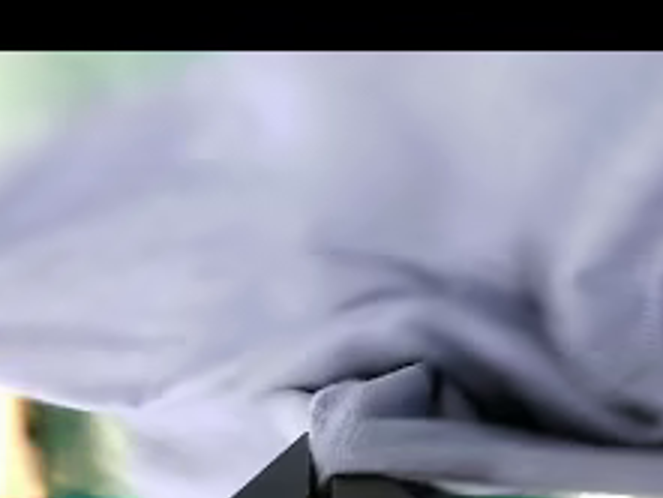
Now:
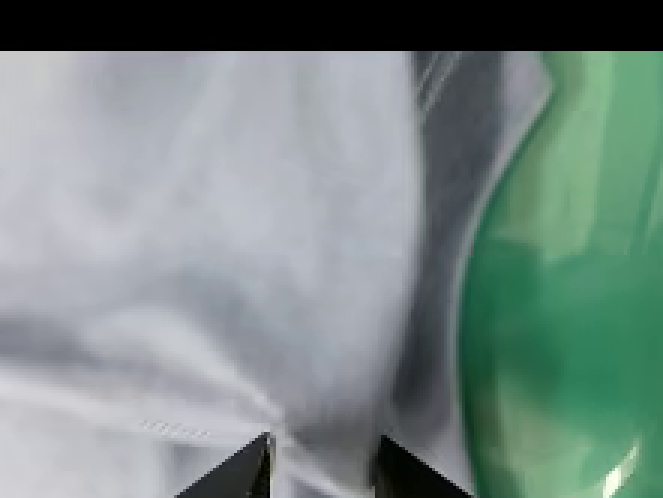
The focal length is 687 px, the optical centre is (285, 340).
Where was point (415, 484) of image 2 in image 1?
on the gripper
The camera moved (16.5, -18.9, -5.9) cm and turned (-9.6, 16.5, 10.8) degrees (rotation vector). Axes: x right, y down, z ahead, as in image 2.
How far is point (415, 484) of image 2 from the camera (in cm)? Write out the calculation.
In image 1: it moves with the camera, so can't triangulate
Depth by eye: about 15.6 cm
